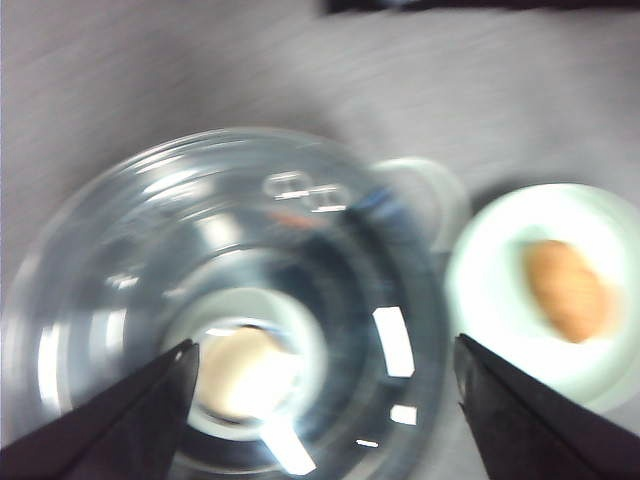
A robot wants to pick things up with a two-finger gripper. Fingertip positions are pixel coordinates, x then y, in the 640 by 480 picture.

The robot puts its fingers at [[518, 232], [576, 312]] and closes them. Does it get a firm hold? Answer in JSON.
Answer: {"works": false, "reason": "finger_hits_object"}

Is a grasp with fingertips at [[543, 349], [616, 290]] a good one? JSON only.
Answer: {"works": true}

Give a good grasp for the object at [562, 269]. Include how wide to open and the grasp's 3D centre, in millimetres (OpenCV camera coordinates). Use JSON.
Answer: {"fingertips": [[521, 310], [603, 270]], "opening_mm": 89, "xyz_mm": [206, 46, 408]}

